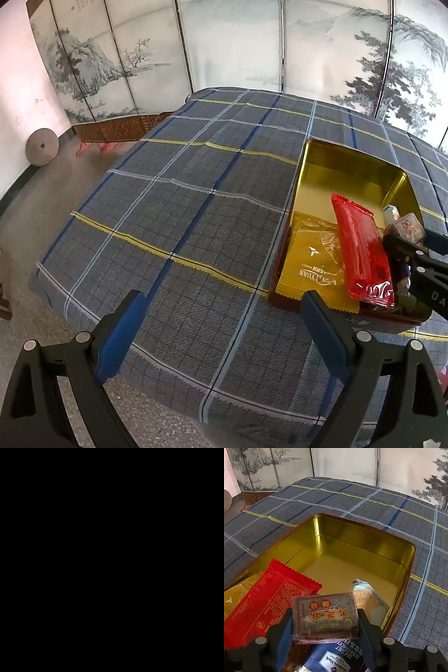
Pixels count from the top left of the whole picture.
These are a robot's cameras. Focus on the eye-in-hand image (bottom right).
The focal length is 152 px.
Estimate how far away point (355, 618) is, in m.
0.101
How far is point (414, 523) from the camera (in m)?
0.300
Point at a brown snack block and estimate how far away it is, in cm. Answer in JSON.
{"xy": [325, 614], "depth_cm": 10.4}
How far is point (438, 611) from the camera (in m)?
0.162
